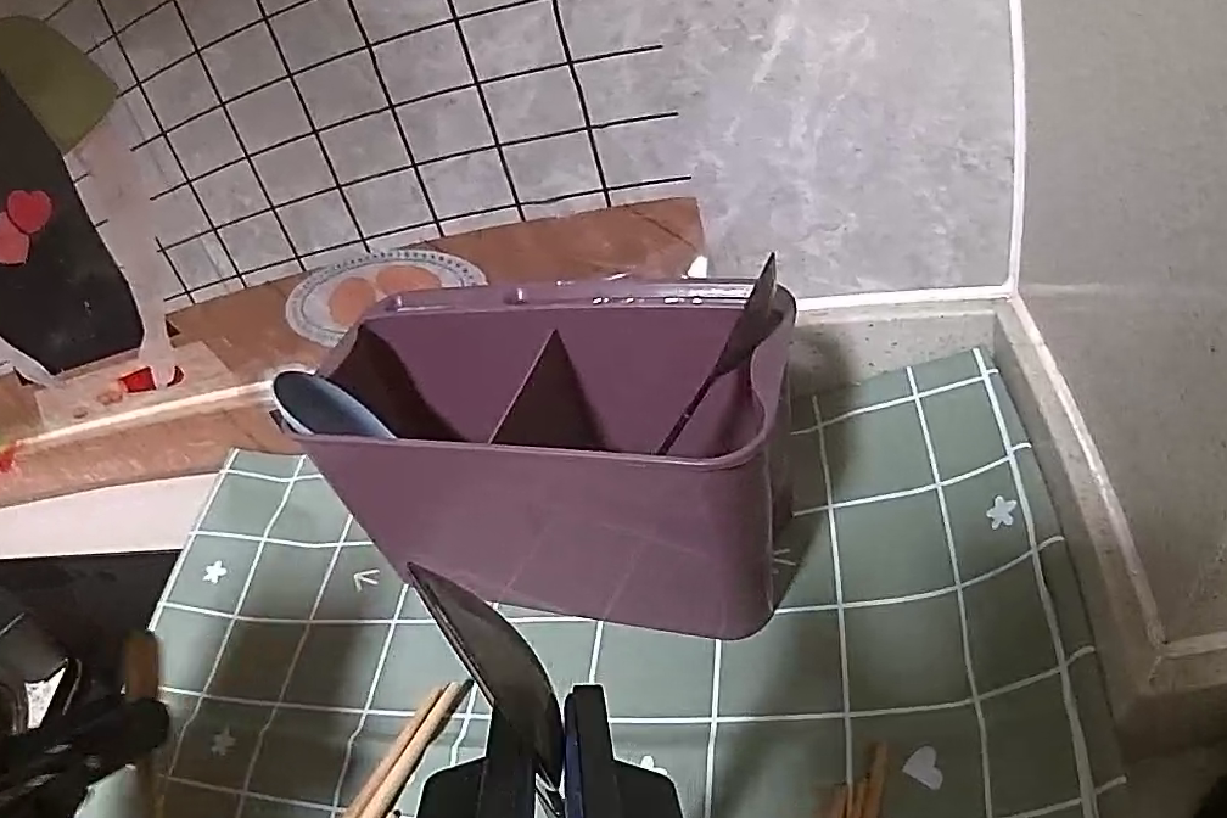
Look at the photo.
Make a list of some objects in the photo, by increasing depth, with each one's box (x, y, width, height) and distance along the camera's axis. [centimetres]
purple plastic utensil holder: [298, 280, 498, 359]; 24.4 cm
blue spoon: [271, 369, 123, 72]; 28.8 cm

